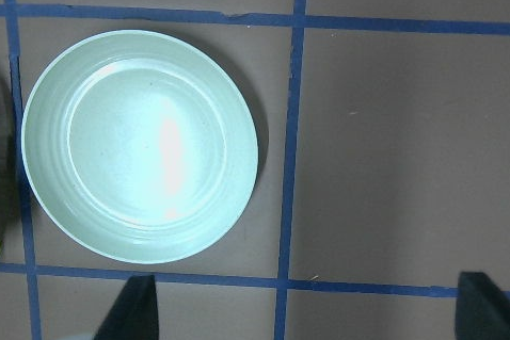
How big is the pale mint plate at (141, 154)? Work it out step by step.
Physical size ≈ 19.3 cm
Opposite edges: (21, 146), (256, 146)
Size in the image = 256 - 21 = 235 px
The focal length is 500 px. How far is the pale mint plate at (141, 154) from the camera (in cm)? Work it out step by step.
Distance = focal length * physical size / size in the image = 500 * 19.3 / 235 = 41.1 cm
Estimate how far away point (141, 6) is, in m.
0.405
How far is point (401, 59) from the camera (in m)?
0.408
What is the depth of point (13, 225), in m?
0.458
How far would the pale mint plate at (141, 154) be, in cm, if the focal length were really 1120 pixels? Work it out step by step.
Distance = focal length * physical size / size in the image = 1120 * 19.3 / 235 = 92.0 cm
